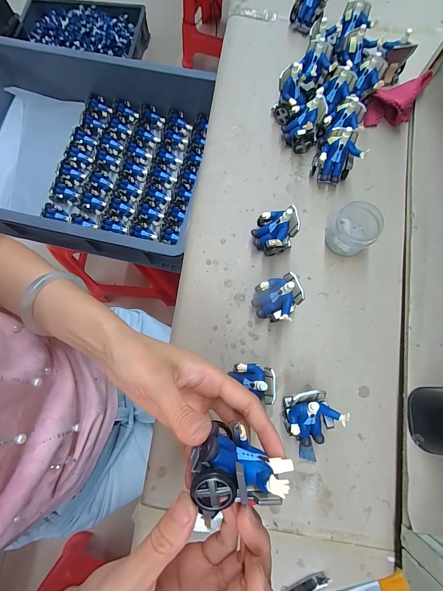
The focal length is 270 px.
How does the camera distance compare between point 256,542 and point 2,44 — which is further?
point 2,44

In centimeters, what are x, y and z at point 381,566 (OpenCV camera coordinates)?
(15.8, 26.7, 26.9)

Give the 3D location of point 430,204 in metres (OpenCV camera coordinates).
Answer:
(0.272, -0.119, 0.355)

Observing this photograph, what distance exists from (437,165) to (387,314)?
22.8 cm

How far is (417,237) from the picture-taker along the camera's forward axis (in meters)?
0.339

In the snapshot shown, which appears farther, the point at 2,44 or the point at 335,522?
the point at 2,44

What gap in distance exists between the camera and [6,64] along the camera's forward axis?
0.671 meters

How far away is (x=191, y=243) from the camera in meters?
0.359

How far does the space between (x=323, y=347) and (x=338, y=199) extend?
20.4cm

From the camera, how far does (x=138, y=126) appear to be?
657 mm

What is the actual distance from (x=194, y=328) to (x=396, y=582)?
25.1 centimetres

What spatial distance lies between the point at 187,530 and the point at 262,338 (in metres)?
0.202

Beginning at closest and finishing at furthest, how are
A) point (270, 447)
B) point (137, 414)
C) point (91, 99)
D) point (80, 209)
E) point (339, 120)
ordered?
point (270, 447), point (339, 120), point (137, 414), point (80, 209), point (91, 99)

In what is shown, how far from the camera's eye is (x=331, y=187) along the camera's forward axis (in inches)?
14.91

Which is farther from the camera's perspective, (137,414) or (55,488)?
(137,414)

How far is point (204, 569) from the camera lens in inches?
6.96

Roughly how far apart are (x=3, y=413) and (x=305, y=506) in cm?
29.1

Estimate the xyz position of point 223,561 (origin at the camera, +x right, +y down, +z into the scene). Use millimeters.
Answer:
(1, 175, 180)

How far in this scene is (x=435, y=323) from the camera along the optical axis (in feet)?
1.016

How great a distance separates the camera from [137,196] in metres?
0.623

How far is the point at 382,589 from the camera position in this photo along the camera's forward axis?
0.524ft

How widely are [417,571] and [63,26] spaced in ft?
7.680

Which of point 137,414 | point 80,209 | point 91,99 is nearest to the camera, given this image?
point 137,414
